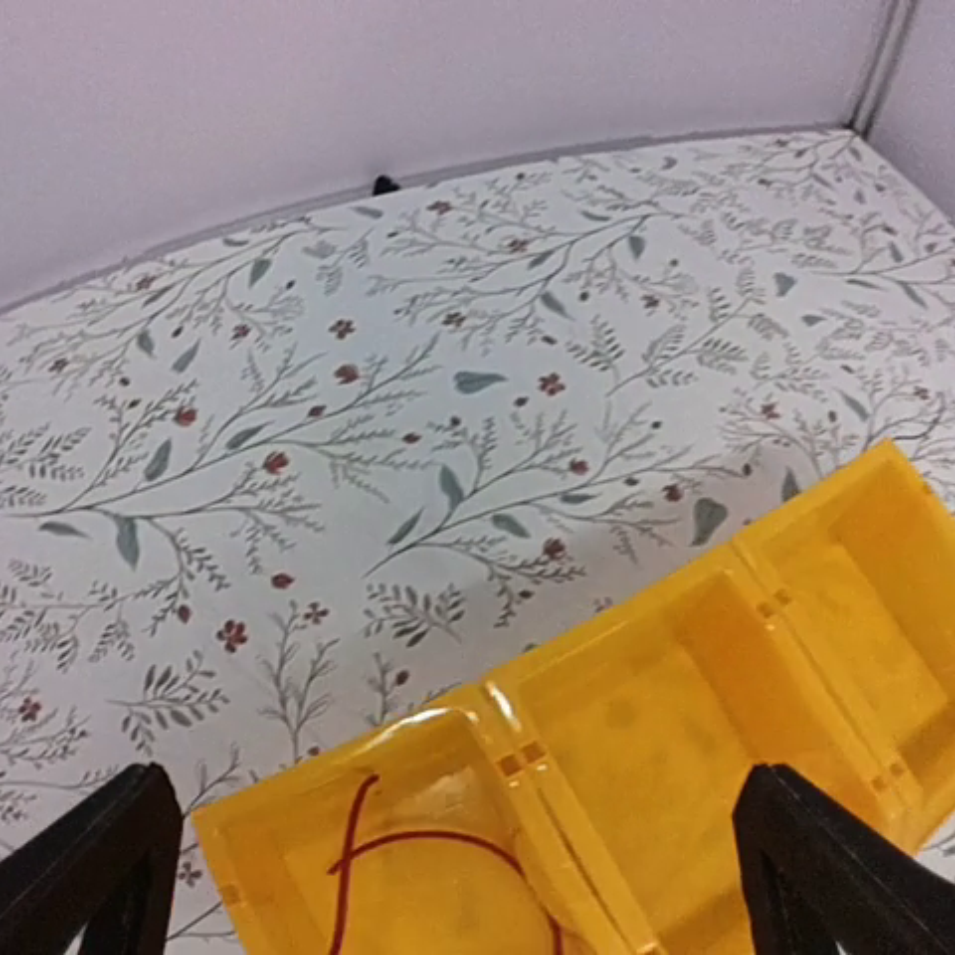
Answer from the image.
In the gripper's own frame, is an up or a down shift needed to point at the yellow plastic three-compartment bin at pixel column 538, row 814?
Down.
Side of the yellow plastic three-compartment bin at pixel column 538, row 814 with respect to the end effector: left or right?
Right.
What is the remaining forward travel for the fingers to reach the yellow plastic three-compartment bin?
0.079 meters.
